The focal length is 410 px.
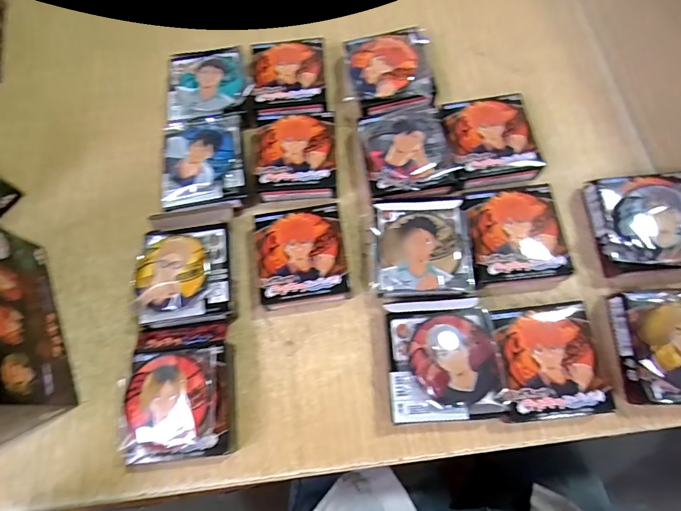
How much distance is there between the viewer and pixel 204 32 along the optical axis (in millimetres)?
422

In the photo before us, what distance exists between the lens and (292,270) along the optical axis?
294 millimetres

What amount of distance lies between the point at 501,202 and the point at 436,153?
0.060m

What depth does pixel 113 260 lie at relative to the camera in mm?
332

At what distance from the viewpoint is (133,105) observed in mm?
386

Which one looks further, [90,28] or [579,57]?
[90,28]

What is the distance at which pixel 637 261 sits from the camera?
0.910 feet

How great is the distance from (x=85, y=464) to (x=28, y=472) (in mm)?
38

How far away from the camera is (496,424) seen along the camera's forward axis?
10.63 inches

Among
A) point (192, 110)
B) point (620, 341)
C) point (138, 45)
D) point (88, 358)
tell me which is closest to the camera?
point (620, 341)

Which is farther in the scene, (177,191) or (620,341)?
(177,191)

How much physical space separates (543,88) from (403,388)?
285 millimetres

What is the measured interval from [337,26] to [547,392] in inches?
14.32

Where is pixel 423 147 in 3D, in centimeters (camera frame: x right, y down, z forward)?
(6.2, -8.1, 30.9)

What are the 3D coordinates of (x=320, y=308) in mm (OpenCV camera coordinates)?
(-15, 40, 310)

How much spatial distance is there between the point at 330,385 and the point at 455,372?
87 millimetres

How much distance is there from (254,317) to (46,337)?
0.142 m

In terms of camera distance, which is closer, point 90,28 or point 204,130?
point 204,130

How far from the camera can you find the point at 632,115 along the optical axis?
13.77 inches

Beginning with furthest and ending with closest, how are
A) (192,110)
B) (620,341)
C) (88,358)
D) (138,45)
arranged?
1. (138,45)
2. (192,110)
3. (88,358)
4. (620,341)

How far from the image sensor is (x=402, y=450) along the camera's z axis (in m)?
0.270

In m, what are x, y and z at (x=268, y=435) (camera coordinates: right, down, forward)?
(-0.049, 0.122, 0.279)

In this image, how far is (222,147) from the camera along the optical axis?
32.2 cm
